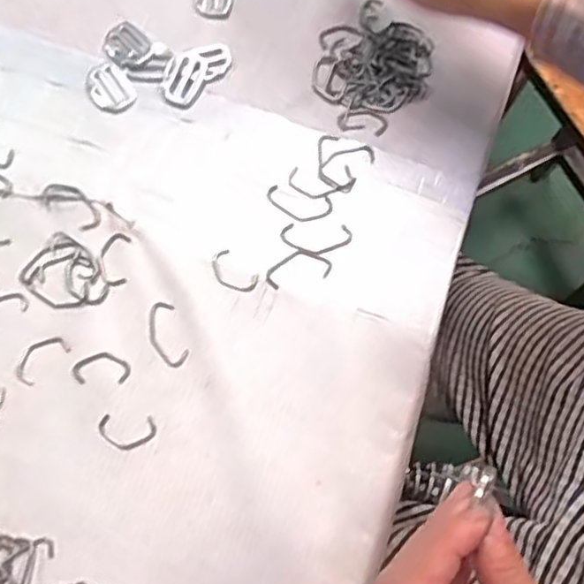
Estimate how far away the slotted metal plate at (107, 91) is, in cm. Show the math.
Edge pixels: (93, 67), (125, 111)
Actual size ~ 3.4 cm
Apparent size = sqrt((125 - 93)**2 + (111 - 67)**2) = 54 px
Focal length ~ 670 px
Distance from the camera = focal length * actual size / apparent size = 670 * 3.4 / 54 = 42.2 cm
